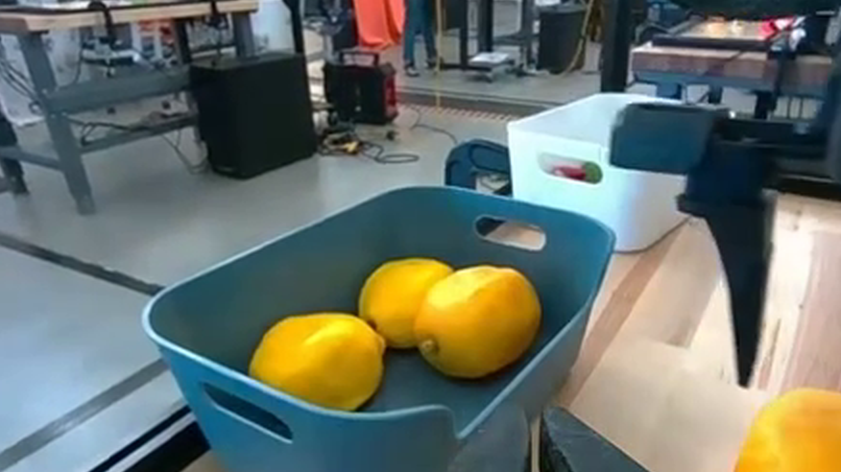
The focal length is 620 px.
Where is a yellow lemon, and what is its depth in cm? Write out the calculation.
Pixel: (317, 354)
Edge pixels: (266, 335), (380, 376)
Size in pixels = √((380 − 266)² + (376 − 335)²) = 121 px
Actual size ≈ 5.7 cm
Depth = focal length × actual size ÷ size in pixels = 620 × 5.7 ÷ 121 = 29.2 cm
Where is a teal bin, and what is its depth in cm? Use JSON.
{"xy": [348, 467], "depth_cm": 20.8}
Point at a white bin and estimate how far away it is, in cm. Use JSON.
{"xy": [628, 204], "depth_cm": 47.1}
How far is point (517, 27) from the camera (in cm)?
541.7
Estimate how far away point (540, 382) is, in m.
0.290
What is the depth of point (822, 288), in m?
0.438
